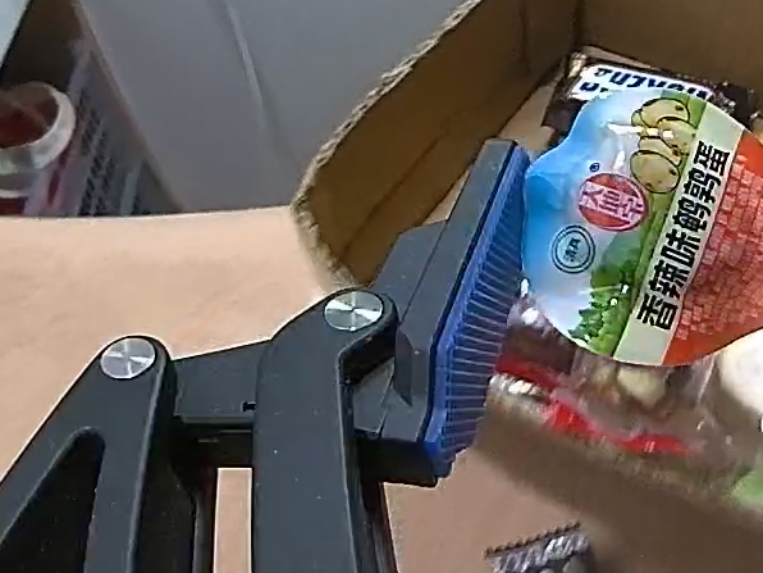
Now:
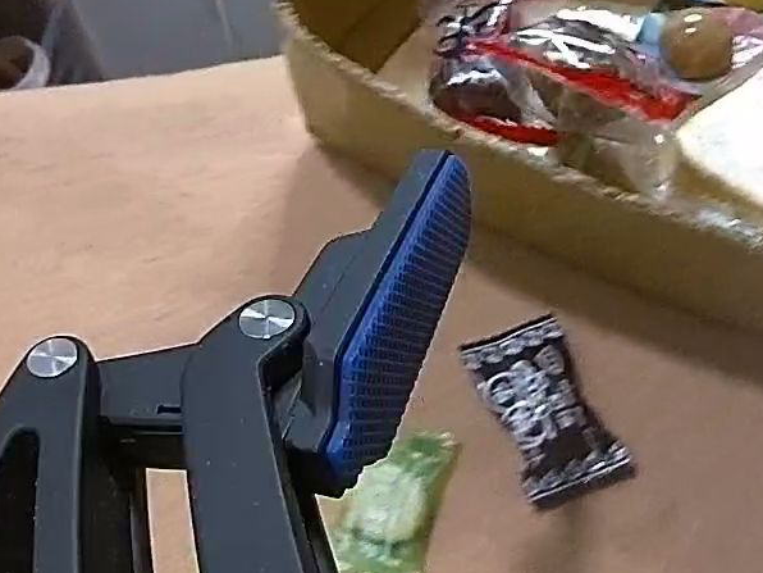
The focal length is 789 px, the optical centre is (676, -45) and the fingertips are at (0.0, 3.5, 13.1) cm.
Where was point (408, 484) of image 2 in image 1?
out of view
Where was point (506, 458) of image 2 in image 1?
out of view
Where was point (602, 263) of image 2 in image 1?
[628, 477]
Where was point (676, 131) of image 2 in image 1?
[714, 357]
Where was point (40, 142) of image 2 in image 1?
[60, 288]
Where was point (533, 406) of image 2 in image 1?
out of view
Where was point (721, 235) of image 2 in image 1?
[754, 473]
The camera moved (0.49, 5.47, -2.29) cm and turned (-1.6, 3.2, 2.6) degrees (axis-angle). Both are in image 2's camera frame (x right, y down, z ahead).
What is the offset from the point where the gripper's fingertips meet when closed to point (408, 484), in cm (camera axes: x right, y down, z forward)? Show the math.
Same point in image 1: out of view, so can't triangulate
Depth ≈ 15.7 cm
Right of the camera ≈ -6.7 cm
Down from the camera ≈ 13.3 cm
Offset = (right, down, depth) − fingertips = (-6.7, 13.3, 15.7) − (0.0, 3.5, 13.1) = (-6.7, 9.8, 2.6) cm
Between the fingers? no
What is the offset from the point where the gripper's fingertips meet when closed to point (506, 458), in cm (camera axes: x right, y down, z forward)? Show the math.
Same point in image 1: out of view, so can't triangulate
Depth ≈ 17.0 cm
Right of the camera ≈ -4.4 cm
Down from the camera ≈ 13.0 cm
Offset = (right, down, depth) − fingertips = (-4.4, 13.0, 17.0) − (0.0, 3.5, 13.1) = (-4.4, 9.5, 3.9) cm
Between the fingers? no
